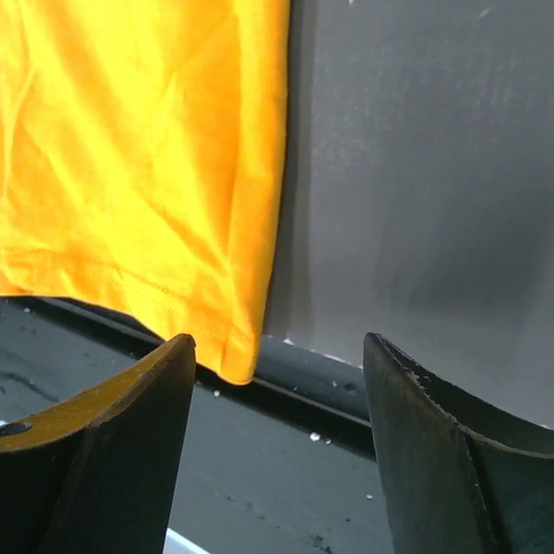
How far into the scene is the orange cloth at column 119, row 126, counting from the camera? 7 inches.
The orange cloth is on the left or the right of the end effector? Left.
